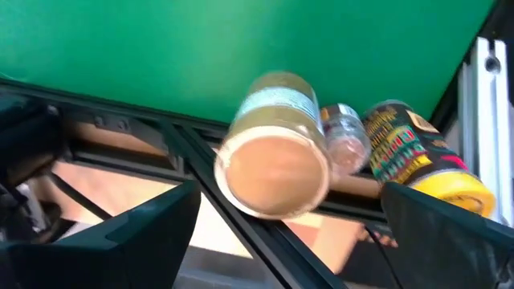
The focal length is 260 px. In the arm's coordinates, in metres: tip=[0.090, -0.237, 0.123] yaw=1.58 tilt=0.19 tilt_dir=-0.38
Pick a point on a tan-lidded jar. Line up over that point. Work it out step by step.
Tan-lidded jar: at (276, 156)
Going straight down, the gripper lands at: (283, 163)
Gap right in the picture ≈ -0.003 m
Gap up in the picture ≈ 0.004 m
Picture right, in the arm's axes = (cos(yaw), sin(yaw)) = (cos(1.58), sin(1.58)) = (-0.009, 1.000)
Picture up, in the arm's axes = (-sin(yaw), cos(yaw)) = (-1.000, -0.009)
Move = gap right × picture right + gap up × picture up = -0.003 × (-0.009, 1.000) + 0.004 × (-1.000, -0.009) = (-0.004, -0.003) m
New position = tip + move = (0.090, -0.237) + (-0.004, -0.003) = (0.086, -0.240) m
Distance to move = √((-0.004)² + (-0.003)²) = 0.005 m
Lined up already (within 0.02 m)? 0.005 < 0.02, so yes
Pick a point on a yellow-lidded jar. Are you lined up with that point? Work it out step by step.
Yellow-lidded jar: at (418, 152)
Going straight down, the gripper lands at: (283, 163)
Gap right in the picture ≈ 0.081 m
Gap up in the picture ≈ -0.009 m (measured in the arm's xy plane; from this camera angle, the point appears above the landing spot)
Picture right, in the arm's axes = (cos(yaw), sin(yaw)) = (cos(1.58), sin(1.58)) = (-0.009, 1.000)
Picture up, in the arm's axes = (-sin(yaw), cos(yaw)) = (-1.000, -0.009)
Move = gap right × picture right + gap up × picture up = 0.081 × (-0.009, 1.000) + (-0.009) × (-1.000, -0.009) = (0.008, 0.081) m
New position = tip + move = (0.090, -0.237) + (0.008, 0.081) = (0.098, -0.156) m
Distance to move = √(0.008² + 0.081²) = 0.081 m
Lined up (within 0.02 m)? 0.081 ≥ 0.02, so no
